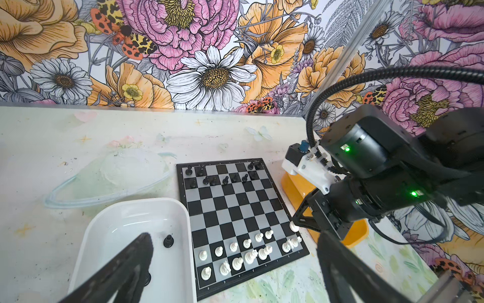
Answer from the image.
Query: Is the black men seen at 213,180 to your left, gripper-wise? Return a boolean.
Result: True
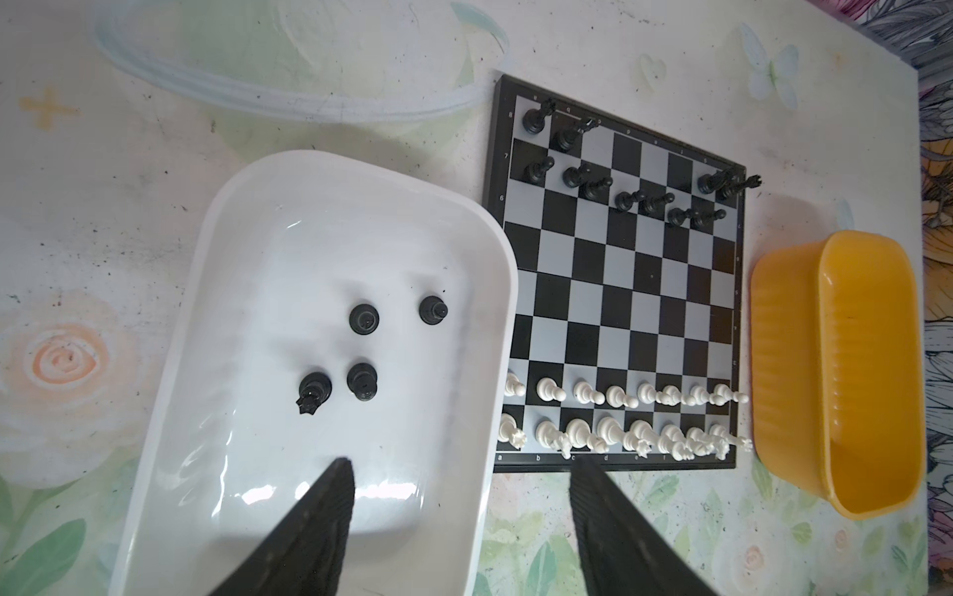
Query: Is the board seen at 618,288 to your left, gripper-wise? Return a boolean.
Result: False
